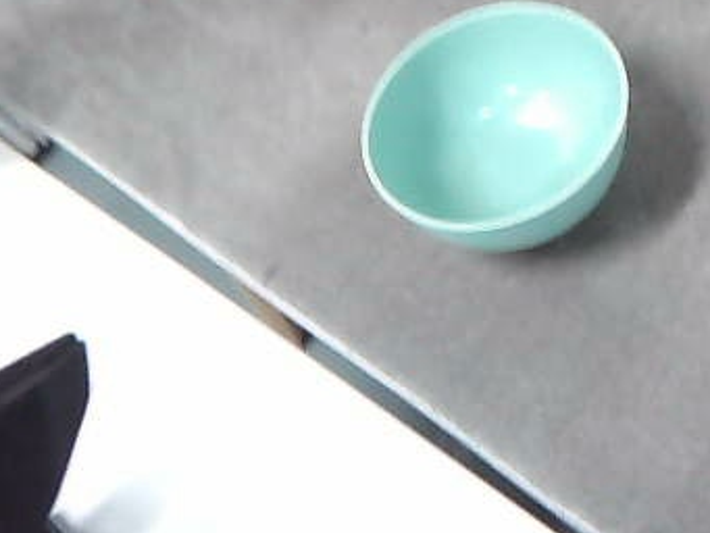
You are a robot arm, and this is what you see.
Q1. Is the bowl @ column 494, row 123 less than 0.2m from where the fingers end? Reply YES or NO.
A1. NO

